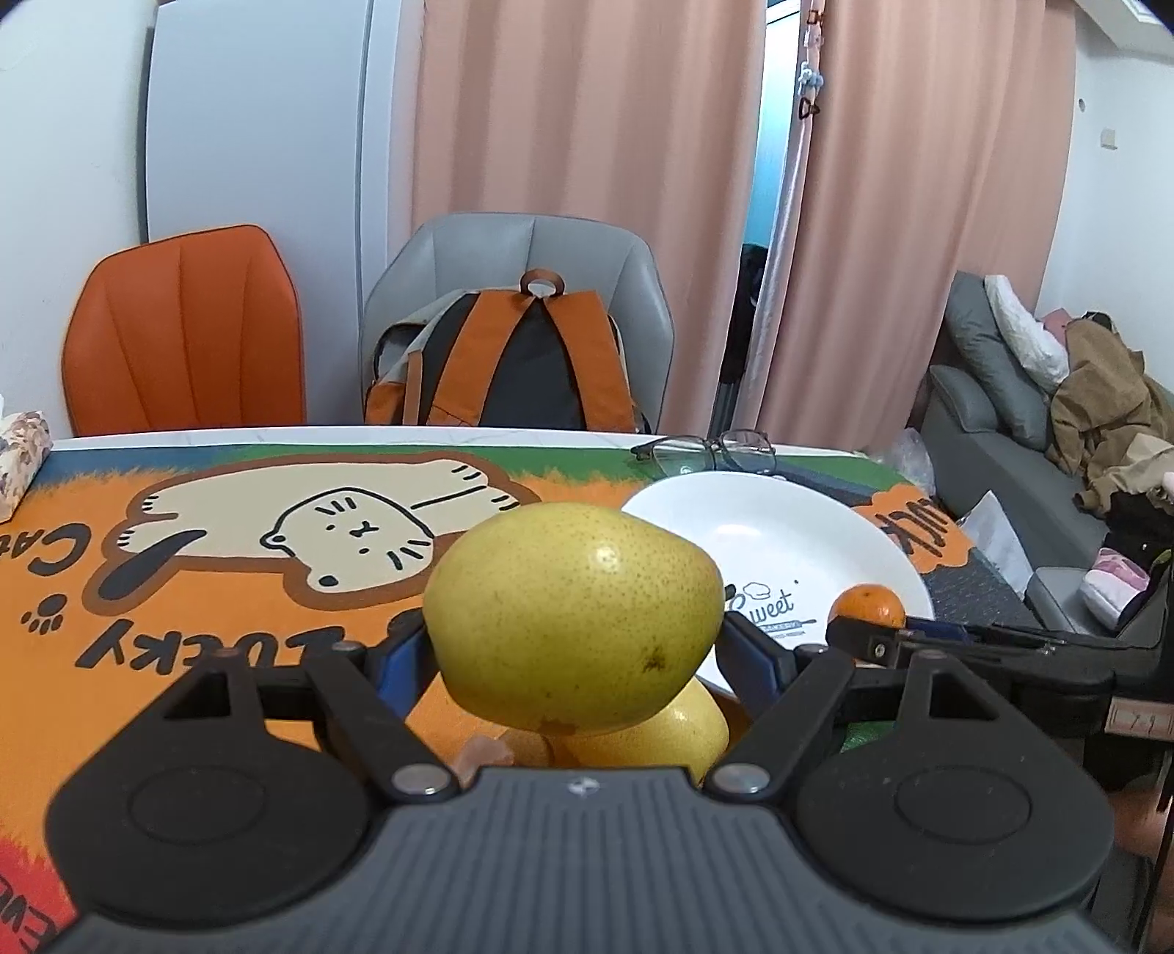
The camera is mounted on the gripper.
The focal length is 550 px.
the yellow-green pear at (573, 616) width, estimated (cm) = 6.6
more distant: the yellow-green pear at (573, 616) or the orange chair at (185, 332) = orange chair
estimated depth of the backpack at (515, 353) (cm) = 69.6
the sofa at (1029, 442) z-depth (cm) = 144.9
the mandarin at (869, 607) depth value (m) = 0.233
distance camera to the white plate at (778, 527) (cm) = 36.6
